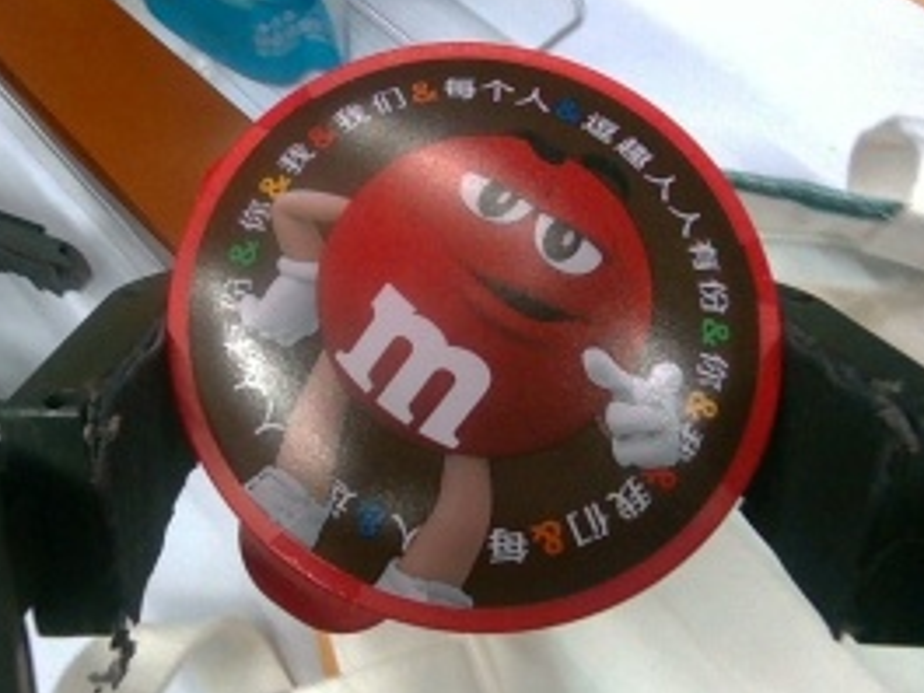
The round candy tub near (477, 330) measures 6.6 cm across.
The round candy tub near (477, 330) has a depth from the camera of 8.3 cm.
